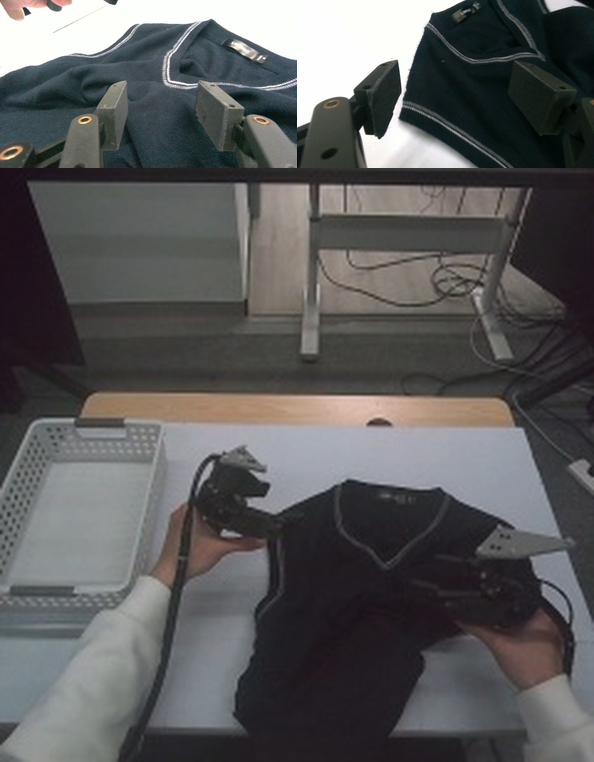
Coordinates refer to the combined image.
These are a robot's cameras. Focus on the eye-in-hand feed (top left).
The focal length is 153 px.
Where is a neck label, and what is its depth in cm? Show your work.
Pixel: (244, 50)
Edge pixels: (227, 40), (264, 60)
Size in the image = sqrt((264 - 227)^2 + (60 - 40)^2) = 42 px
Actual size: about 6.3 cm
Depth = focal length * actual size / size in the image = 153 * 6.3 / 42 = 22.9 cm
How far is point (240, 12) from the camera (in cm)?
31.3
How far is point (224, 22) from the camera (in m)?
0.299
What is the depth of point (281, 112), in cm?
14.4
